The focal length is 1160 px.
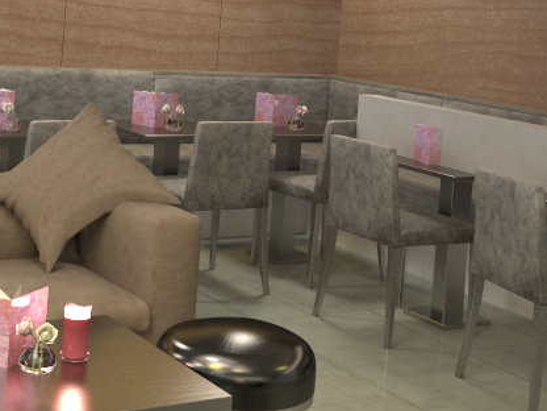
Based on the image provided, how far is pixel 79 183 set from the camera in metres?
3.72

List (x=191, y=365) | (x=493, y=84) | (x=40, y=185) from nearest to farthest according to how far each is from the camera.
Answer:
(x=191, y=365), (x=40, y=185), (x=493, y=84)

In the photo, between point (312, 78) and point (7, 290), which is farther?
point (312, 78)

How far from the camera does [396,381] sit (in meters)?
4.27

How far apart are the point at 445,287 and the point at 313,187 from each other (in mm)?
776

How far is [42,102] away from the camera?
19.3 ft

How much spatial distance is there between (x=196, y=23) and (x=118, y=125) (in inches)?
52.1

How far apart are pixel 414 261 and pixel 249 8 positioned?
5.94 feet

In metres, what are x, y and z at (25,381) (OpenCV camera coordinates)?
(-0.56, 0.39, 2.70)

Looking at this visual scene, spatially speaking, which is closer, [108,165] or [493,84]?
[108,165]

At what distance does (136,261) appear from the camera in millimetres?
3609

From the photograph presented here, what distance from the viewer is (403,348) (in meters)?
4.65

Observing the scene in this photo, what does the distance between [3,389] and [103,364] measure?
0.96ft

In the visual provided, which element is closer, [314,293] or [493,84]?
[314,293]

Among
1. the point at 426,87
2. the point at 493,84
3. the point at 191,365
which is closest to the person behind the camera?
the point at 191,365

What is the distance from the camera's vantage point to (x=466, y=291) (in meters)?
5.57

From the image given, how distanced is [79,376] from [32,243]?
1.13 m

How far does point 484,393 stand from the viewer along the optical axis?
4.22m

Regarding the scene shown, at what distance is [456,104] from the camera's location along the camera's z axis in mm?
5996

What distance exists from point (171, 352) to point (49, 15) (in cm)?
339

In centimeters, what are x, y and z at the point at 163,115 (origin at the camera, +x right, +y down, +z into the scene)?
(-52, -42, 546)

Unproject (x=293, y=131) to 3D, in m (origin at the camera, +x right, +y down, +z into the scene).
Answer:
(0.10, -0.36, 5.72)

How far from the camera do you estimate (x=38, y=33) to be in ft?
19.6
